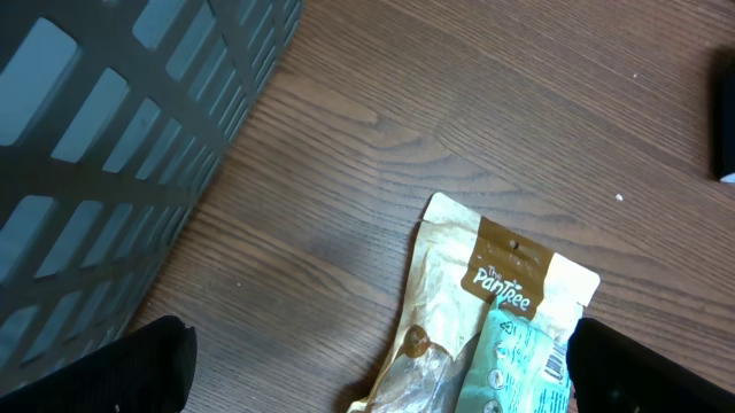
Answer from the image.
- What's the distance from the claw tips to the brown snack bag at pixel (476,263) in centimetres? Just the number.
= 20.2
